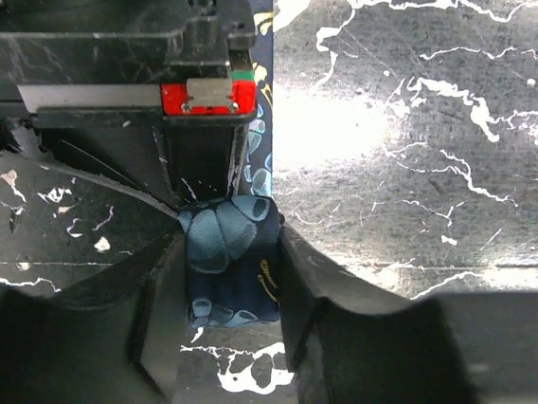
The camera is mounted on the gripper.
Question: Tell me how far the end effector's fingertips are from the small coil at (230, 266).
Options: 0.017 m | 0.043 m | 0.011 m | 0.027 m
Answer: 0.027 m

